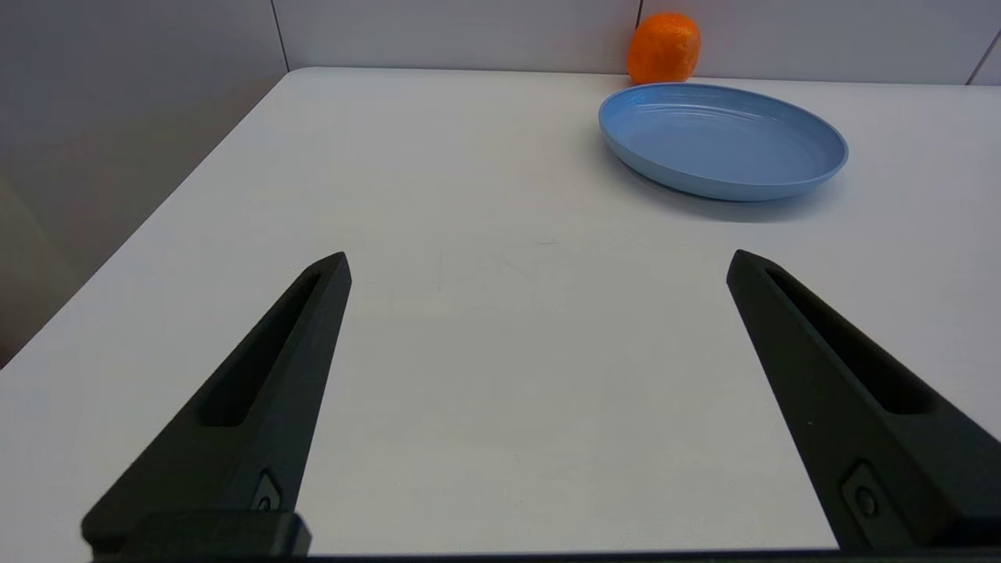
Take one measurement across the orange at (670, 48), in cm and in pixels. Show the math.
Real span ≈ 7.0 cm
Edges: (629, 48), (700, 48)
Span in the image = 700 - 629 = 71 px
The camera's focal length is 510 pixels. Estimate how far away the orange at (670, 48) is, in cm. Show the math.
Distance = focal length · real span / span in the image = 510 · 7.0 / 71 = 50.3 cm
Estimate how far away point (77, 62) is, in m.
0.581
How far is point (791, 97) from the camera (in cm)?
55.3
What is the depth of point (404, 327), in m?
0.274
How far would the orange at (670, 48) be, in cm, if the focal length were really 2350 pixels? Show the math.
Distance = focal length · real span / span in the image = 2350 · 7.0 / 71 = 231.7 cm
